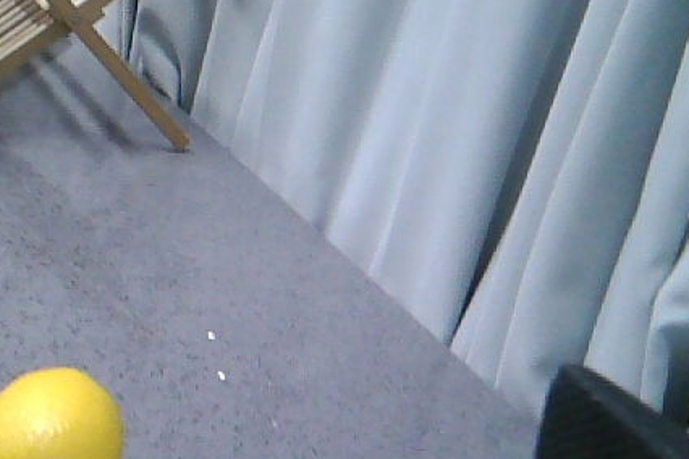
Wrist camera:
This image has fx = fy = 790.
The approach-axis offset between the TCP and the lemon is 172 mm.
The lemon is positioned to the gripper's left.
